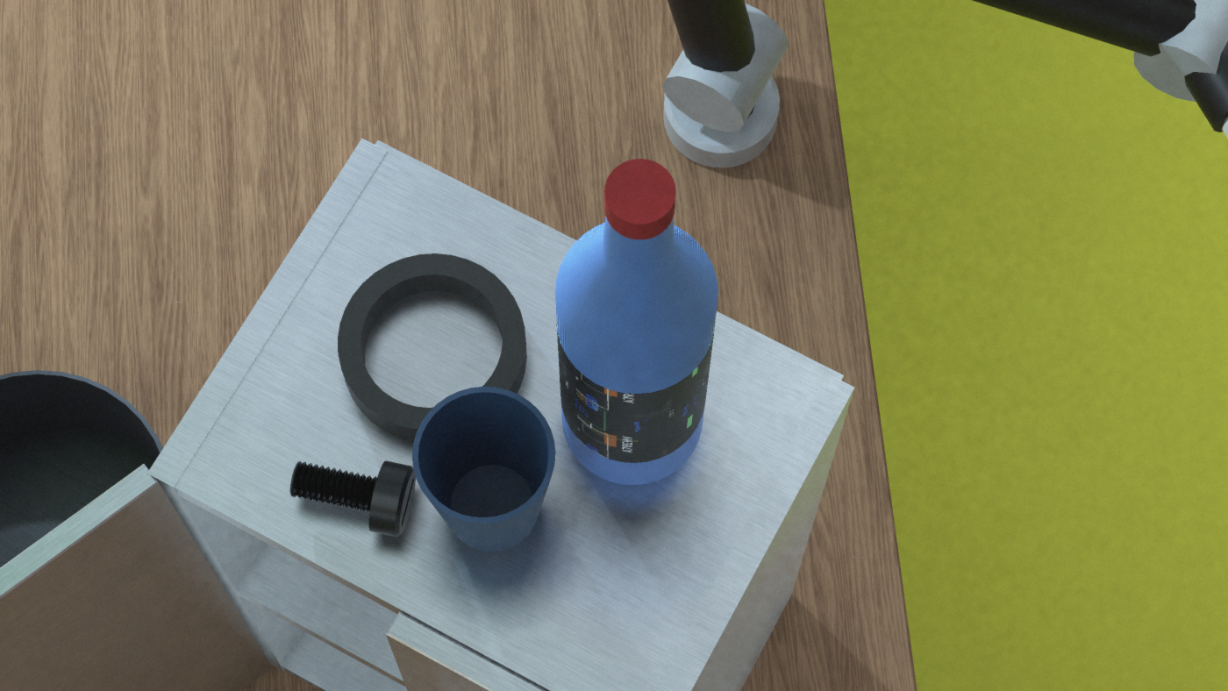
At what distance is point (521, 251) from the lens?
1.299 m

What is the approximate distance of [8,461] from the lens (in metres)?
1.733

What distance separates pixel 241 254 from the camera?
1795mm

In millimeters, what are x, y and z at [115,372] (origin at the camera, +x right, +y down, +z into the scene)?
(-375, 20, 1762)

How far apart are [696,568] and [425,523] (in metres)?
0.146

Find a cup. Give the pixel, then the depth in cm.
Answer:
[485, 465], 125.2 cm

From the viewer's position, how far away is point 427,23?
6.114 ft

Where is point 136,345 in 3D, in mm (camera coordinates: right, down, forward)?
(-360, 0, 1769)

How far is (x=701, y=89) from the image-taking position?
1720mm

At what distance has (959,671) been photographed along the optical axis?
2.553m

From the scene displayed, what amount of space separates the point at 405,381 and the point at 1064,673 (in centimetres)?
145.5

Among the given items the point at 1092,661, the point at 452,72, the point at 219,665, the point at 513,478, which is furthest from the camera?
the point at 1092,661

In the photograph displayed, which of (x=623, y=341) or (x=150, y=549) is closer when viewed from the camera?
(x=623, y=341)

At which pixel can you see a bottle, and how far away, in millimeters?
(635, 332), 1061 millimeters

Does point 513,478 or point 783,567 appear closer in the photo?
point 513,478

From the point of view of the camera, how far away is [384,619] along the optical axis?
1.454 meters

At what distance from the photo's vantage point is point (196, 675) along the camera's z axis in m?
1.573

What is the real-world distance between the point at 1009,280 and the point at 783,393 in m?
1.489

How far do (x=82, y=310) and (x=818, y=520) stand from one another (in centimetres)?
57.7
